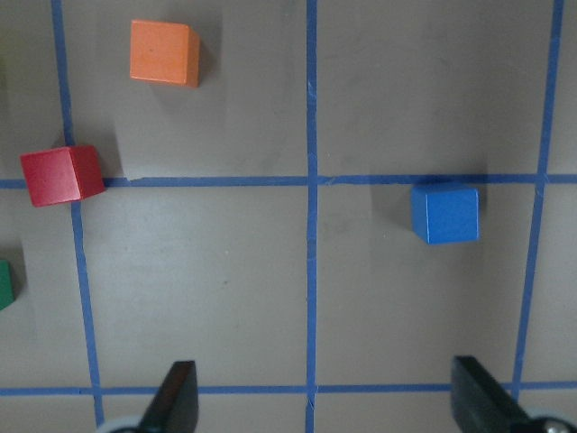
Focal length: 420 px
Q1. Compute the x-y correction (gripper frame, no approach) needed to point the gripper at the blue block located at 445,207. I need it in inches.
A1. right by 5.2 in, up by 1.6 in

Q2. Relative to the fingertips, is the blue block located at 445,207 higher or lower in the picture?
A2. higher

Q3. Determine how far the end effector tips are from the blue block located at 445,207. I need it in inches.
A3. 10.7 in

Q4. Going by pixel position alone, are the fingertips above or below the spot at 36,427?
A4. above

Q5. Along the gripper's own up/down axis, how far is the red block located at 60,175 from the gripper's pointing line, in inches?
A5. up by 2.8 in

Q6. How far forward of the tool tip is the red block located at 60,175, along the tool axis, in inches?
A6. 8.9 in

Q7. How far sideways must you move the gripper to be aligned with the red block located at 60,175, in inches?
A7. left by 8.6 in

